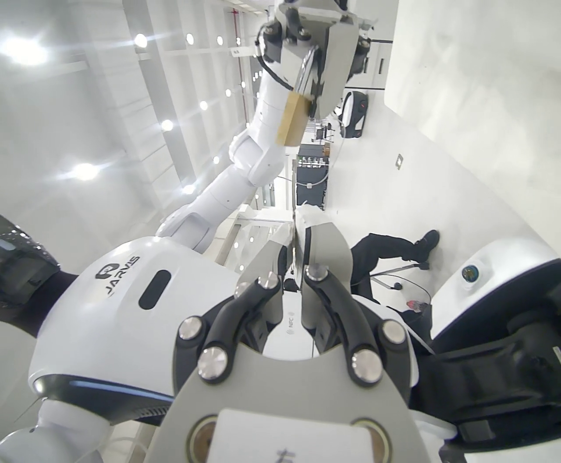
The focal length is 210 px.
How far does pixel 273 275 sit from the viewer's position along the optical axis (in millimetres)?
88

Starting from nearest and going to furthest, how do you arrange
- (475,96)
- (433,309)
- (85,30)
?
(475,96)
(433,309)
(85,30)

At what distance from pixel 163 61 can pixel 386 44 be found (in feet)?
11.90

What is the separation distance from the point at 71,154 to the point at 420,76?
3555 millimetres

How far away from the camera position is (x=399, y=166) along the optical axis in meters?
2.14

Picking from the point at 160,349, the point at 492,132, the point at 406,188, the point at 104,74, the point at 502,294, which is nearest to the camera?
the point at 492,132

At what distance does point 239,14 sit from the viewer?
4.81 meters

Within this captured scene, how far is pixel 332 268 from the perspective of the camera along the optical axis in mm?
96

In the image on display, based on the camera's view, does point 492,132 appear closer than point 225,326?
No

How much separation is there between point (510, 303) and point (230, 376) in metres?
0.69

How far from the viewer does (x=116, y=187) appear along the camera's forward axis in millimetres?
3013

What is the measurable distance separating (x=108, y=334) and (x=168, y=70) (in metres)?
4.69

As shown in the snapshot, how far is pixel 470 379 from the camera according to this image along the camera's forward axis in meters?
0.48

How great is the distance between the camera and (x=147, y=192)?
3.58 m

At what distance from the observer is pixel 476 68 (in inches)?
8.53

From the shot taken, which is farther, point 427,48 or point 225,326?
point 427,48

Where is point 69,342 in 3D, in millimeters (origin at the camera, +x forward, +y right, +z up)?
(244, -287, -164)

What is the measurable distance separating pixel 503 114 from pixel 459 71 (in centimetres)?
10.5

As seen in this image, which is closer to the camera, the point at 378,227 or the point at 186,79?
the point at 378,227

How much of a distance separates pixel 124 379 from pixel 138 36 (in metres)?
4.54

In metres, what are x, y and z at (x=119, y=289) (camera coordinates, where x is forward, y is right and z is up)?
(0.287, -0.241, -0.102)

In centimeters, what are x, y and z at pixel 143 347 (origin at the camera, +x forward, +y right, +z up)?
(26.9, -19.5, -17.6)

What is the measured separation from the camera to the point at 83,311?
0.866 feet
